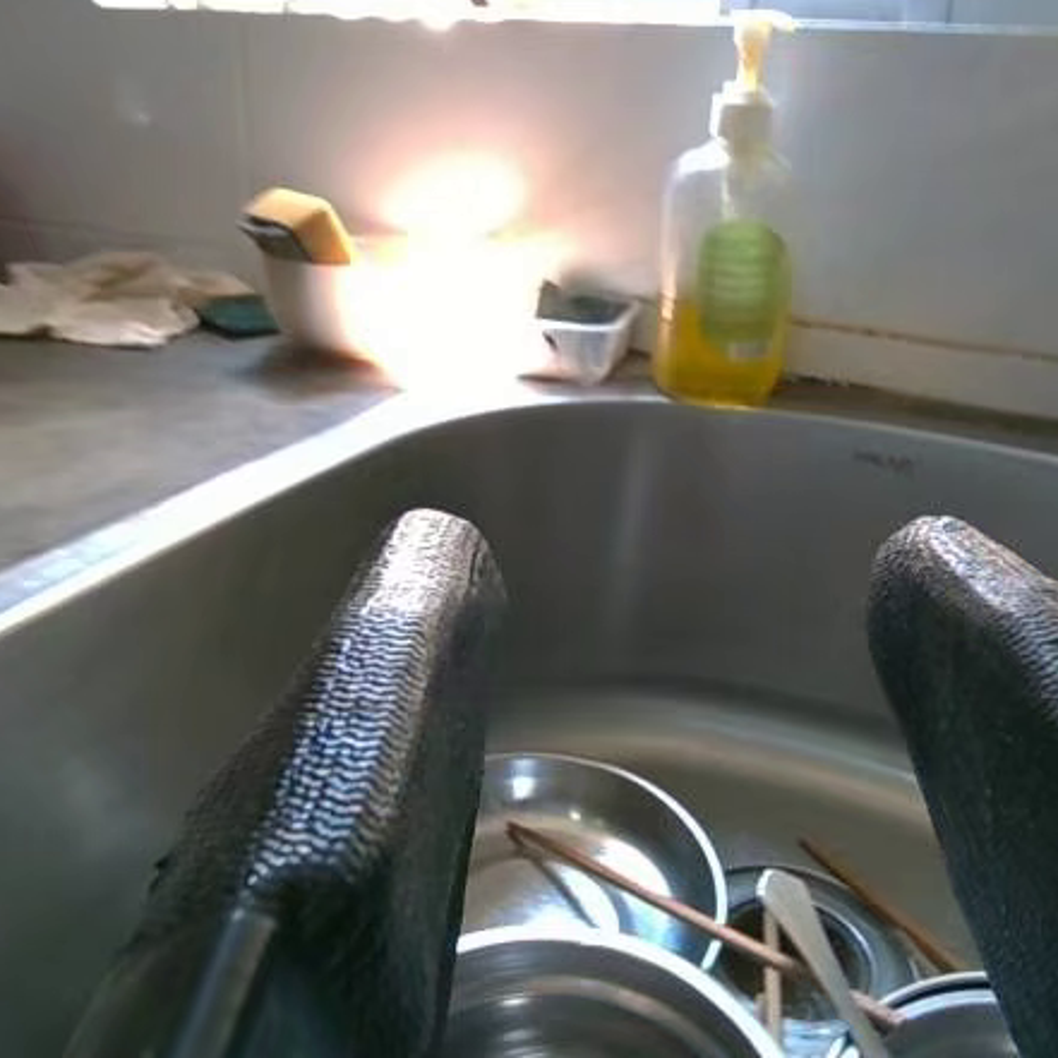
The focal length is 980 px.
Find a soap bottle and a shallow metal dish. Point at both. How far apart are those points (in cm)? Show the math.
Soap bottle: at (725, 303), depth ≈ 49.8 cm
Shallow metal dish: at (608, 812), depth ≈ 48.0 cm
Gap in the image plane ≈ 26.1 cm
Depth gap = 49.8 - 48.0 = 1.8 cm
Distance = √(gap in the image plane² + depth gap²) = √(26.1² + 1.8²) = 26.2 cm
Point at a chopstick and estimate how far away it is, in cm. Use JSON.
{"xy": [521, 836], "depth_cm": 47.0}
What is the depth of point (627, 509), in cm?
52.8
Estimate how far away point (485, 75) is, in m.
0.593
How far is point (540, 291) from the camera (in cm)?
60.0
